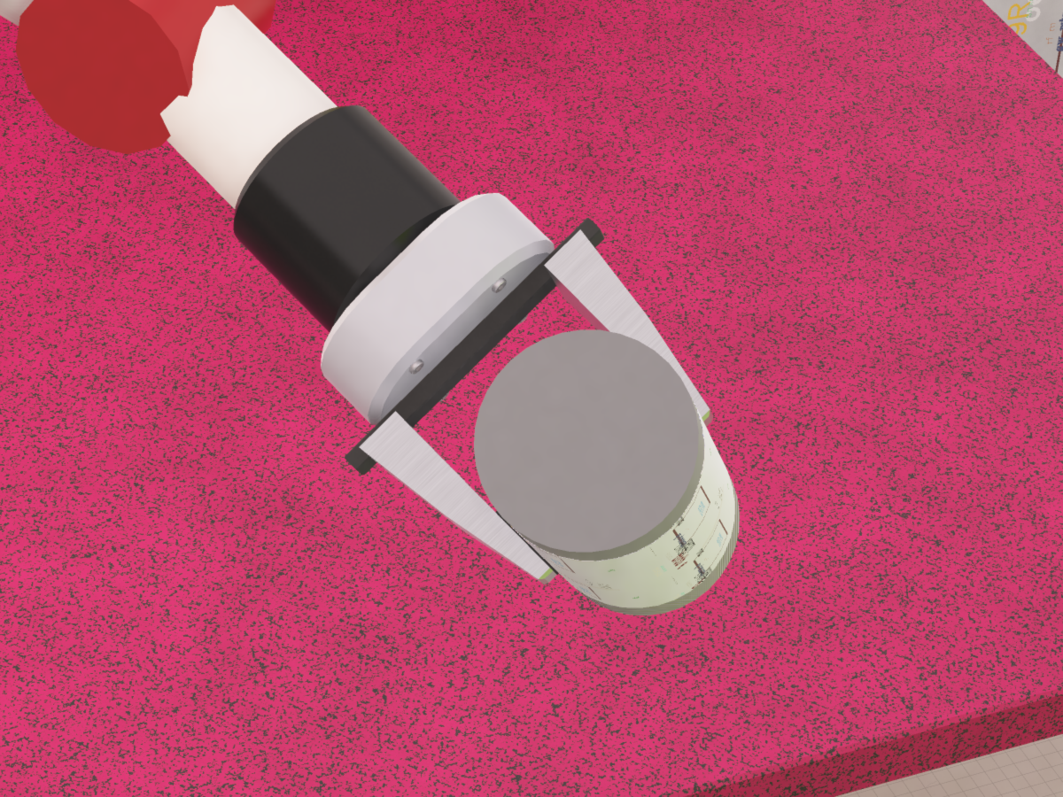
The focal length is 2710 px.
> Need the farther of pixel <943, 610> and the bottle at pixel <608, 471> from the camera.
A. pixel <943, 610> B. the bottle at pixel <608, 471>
A. pixel <943, 610>
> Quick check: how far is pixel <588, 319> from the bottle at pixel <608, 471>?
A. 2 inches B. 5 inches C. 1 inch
B. 5 inches
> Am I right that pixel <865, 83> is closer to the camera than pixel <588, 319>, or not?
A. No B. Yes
A. No
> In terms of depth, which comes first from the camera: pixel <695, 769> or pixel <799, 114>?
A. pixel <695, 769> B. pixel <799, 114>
A. pixel <695, 769>
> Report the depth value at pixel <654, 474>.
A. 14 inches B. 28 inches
B. 28 inches
